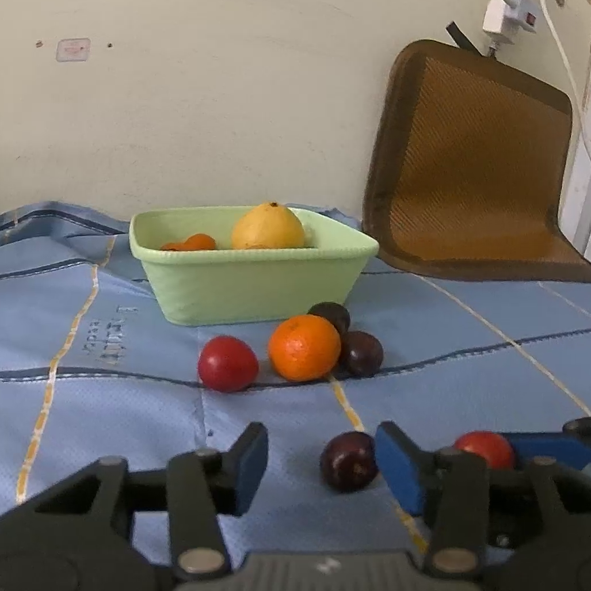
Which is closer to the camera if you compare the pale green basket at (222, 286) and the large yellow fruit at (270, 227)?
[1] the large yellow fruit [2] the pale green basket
[2] the pale green basket
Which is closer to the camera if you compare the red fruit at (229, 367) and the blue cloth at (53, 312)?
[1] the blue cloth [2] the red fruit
[2] the red fruit
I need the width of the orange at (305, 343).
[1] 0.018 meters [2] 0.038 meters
[2] 0.038 meters
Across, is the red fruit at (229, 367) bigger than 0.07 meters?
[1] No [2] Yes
[1] No
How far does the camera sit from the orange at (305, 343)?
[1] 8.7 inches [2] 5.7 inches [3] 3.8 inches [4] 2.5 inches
[1] 8.7 inches
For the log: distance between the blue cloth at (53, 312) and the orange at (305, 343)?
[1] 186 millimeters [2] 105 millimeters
[1] 186 millimeters
